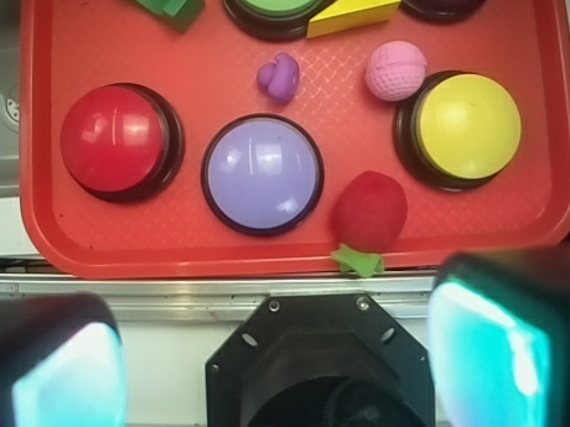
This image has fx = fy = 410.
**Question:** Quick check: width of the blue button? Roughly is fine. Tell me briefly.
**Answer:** Looks like 3 inches.

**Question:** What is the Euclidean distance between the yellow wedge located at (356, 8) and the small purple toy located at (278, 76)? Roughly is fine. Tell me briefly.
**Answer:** roughly 3 inches

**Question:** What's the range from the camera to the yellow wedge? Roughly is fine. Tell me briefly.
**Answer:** About 11 inches.

